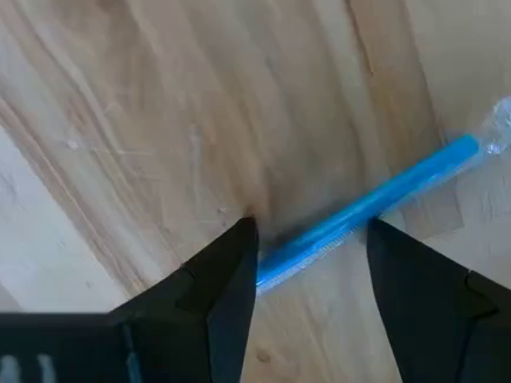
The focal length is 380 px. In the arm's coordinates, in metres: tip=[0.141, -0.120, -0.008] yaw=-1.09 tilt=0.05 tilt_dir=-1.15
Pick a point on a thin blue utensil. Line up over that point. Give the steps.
Thin blue utensil: pixel (390, 195)
Spot straight below the gripper: (321, 241)
Error right in the picture ≈ 0.018 m
Error up in the picture ≈ 0.015 m
Picture right, in the arm's axes = (cos(yaw), sin(yaw)) = (cos(-1.09), sin(-1.09)) = (0.462, -0.887)
Picture up, in the arm's axes = (-sin(yaw), cos(yaw)) = (0.887, 0.462)
Move = error right × picture right + error up × picture up = 0.018 × (0.462, -0.887) + 0.015 × (0.887, 0.462) = (0.022, -0.009) m
Target = tip + move = (0.141, -0.120) + (0.022, -0.009) = (0.163, -0.129) m
Distance to move = √(0.022² + (-0.009)²) = 0.024 m
Already lined up (within 0.02 m)? 0.024 ≥ 0.02, so no
